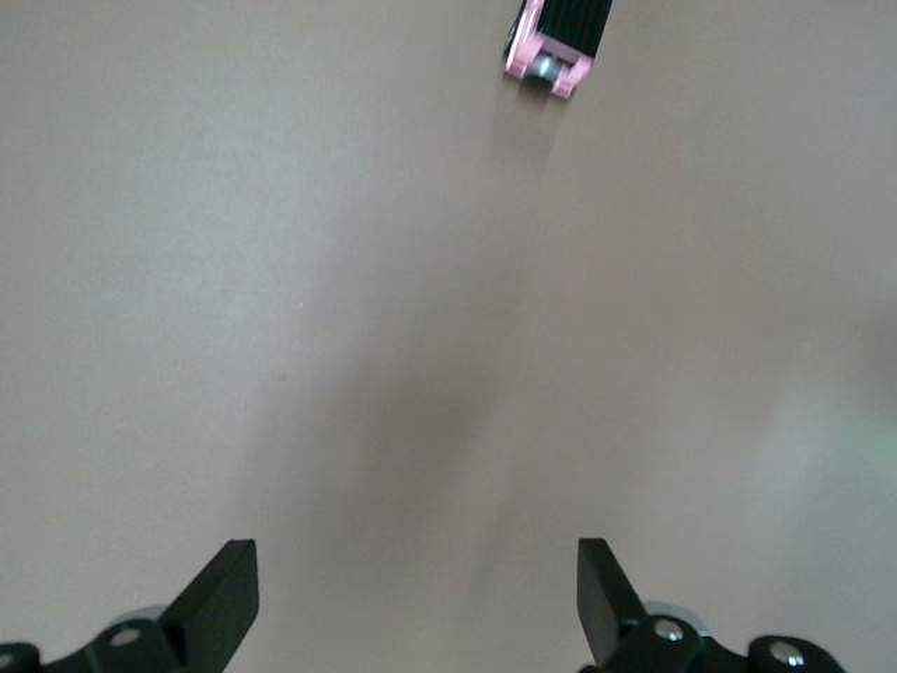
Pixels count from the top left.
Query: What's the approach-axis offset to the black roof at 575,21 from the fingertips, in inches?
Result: 7.6 in
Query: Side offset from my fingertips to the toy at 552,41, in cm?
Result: 7.2 cm right
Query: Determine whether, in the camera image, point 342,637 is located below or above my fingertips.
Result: below
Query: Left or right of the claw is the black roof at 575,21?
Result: right
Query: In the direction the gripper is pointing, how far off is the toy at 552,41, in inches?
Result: 7.5 in
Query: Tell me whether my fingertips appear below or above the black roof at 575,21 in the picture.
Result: below
